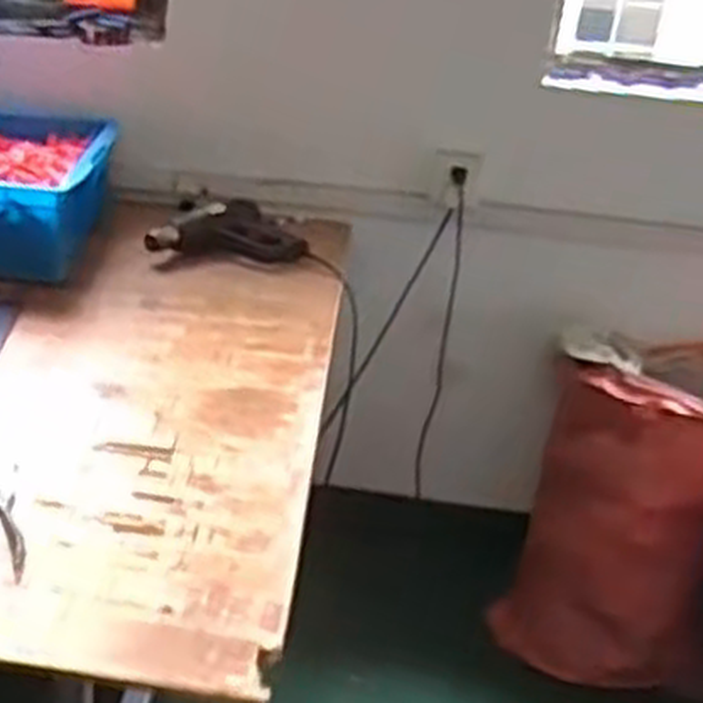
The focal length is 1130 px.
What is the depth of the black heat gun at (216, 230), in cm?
188.9
